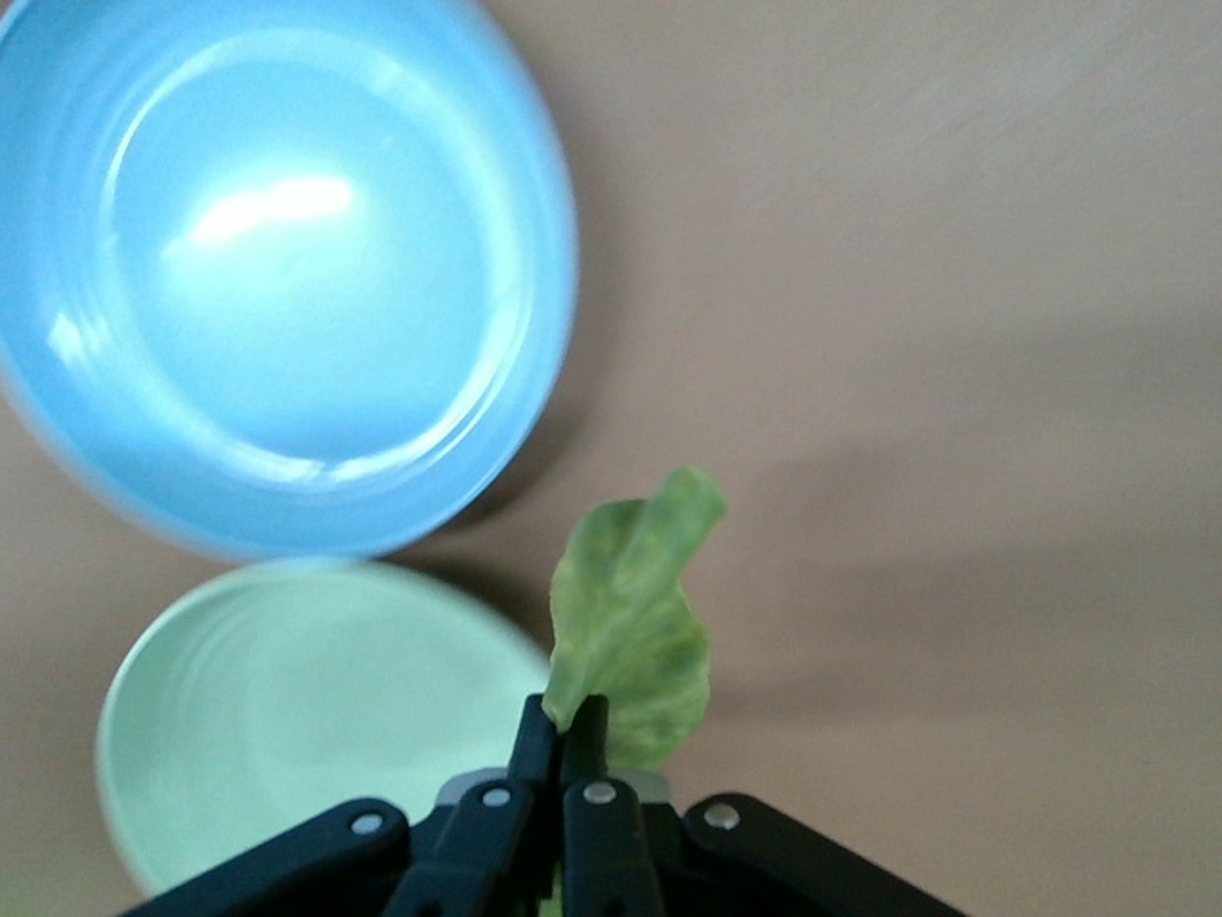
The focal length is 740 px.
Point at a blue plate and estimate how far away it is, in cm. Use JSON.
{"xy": [289, 268], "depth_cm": 25.1}
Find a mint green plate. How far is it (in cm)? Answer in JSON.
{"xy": [308, 717], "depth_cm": 30.0}
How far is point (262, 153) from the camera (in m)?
0.242
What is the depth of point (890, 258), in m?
0.236
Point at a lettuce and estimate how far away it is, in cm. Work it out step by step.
Position in the image: (631, 640)
Edges: (550, 611), (702, 625)
Size in the image = √((702 − 550)² + (625 − 611)²) = 153 px
Real size ≈ 3.4 cm
Depth = focal length × real size ÷ size in the image = 740 × 3.4 ÷ 153 = 16.4 cm
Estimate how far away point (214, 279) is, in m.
0.255
